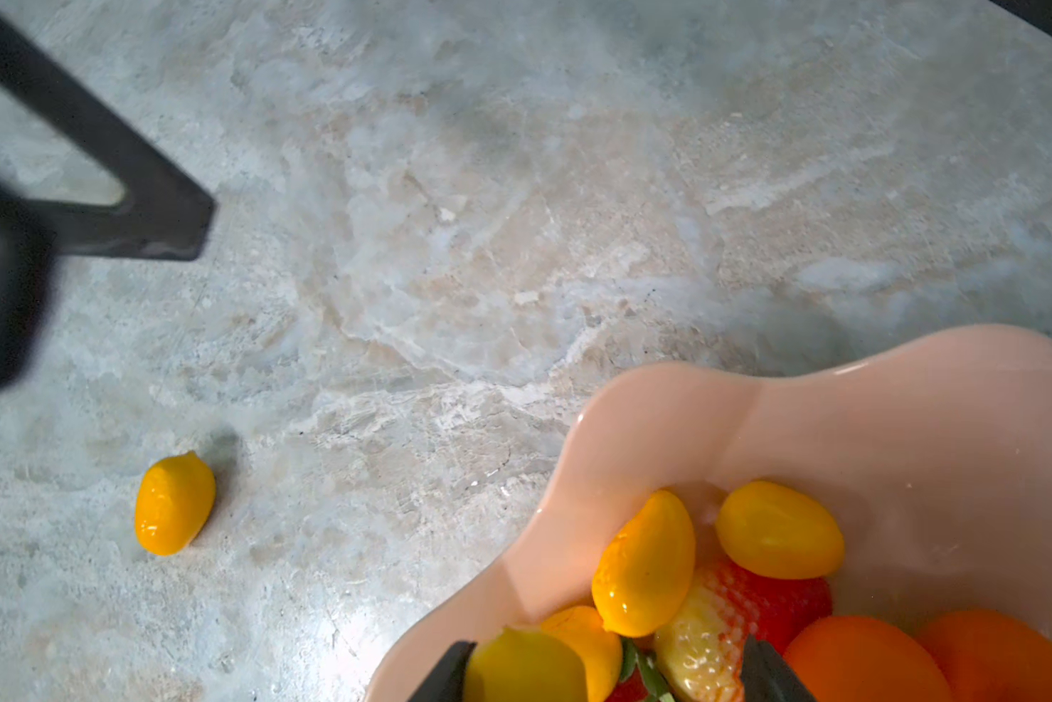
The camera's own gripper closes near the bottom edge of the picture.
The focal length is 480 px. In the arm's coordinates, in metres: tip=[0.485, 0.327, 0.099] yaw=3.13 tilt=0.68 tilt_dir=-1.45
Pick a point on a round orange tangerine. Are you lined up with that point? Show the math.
Round orange tangerine: pixel (1021, 695)
Going straight down, the gripper lands at: (601, 669)
Offset right in the picture ~ 0.101 m
Offset up in the picture ~ -0.013 m
Picture right, in the arm's axes = (cos(yaw), sin(yaw)) = (cos(3.13), sin(3.13)) = (-1.000, 0.012)
Picture up, in the arm's axes = (-sin(yaw), cos(yaw)) = (-0.012, -1.000)
Move = offset right * picture right + offset up * picture up = 0.101 * (-1.000, 0.012) + (-0.013) * (-0.012, -1.000) = (-0.101, 0.014) m
New position = tip + move = (0.485, 0.327) + (-0.101, 0.014) = (0.384, 0.341) m
Length of the move = sqrt((-0.101)**2 + 0.014**2) = 0.102 m
Lined up (within 0.02 m)? 0.102 >= 0.02, so no
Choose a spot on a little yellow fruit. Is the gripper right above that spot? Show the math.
Little yellow fruit: pixel (176, 496)
Going straight down, the gripper lands at: (601, 669)
Offset right in the picture ~ -0.179 m
Offset up in the picture ~ 0.031 m
Picture right, in the arm's axes = (cos(yaw), sin(yaw)) = (cos(3.13), sin(3.13)) = (-1.000, 0.012)
Picture up, in the arm's axes = (-sin(yaw), cos(yaw)) = (-0.012, -1.000)
Move = offset right * picture right + offset up * picture up = -0.179 * (-1.000, 0.012) + 0.031 * (-0.012, -1.000) = (0.179, -0.033) m
New position = tip + move = (0.485, 0.327) + (0.179, -0.033) = (0.664, 0.294) m
Length of the move = sqrt(0.179**2 + (-0.033)**2) = 0.182 m
Lined up (within 0.02 m)? 0.182 >= 0.02, so no
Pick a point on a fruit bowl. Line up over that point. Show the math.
Fruit bowl: pixel (949, 446)
Going straight down, the gripper lands at: (601, 669)
Offset right in the picture ~ 0.094 m
Offset up in the picture ~ 0.045 m
Picture right, in the arm's axes = (cos(yaw), sin(yaw)) = (cos(3.13), sin(3.13)) = (-1.000, 0.012)
Picture up, in the arm's axes = (-sin(yaw), cos(yaw)) = (-0.012, -1.000)
Move = offset right * picture right + offset up * picture up = 0.094 * (-1.000, 0.012) + 0.045 * (-0.012, -1.000) = (-0.095, -0.044) m
New position = tip + move = (0.485, 0.327) + (-0.095, -0.044) = (0.390, 0.283) m
Length of the move = sqrt((-0.095)**2 + (-0.044)**2) = 0.105 m
Already lined up (within 0.02 m)? 0.105 >= 0.02, so no
